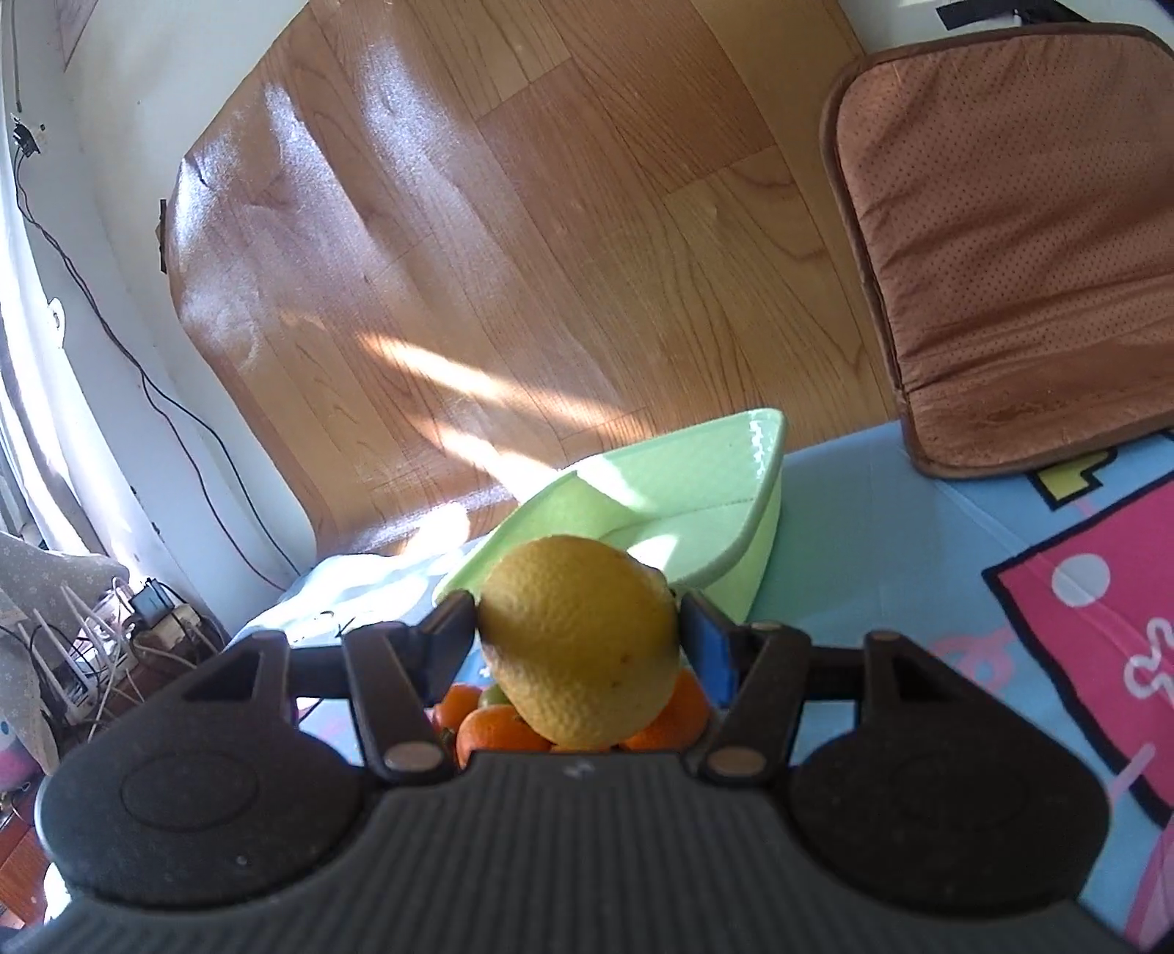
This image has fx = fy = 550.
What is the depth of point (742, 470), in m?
0.32
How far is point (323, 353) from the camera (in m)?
0.53
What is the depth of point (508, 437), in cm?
50.4
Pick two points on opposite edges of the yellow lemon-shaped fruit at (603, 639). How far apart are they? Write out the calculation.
Physical size: about 4.6 cm
Edge pixels: (482, 650), (676, 634)
Size in pixels = sqrt((676 - 482)^2 + (650 - 634)^2) = 195 px
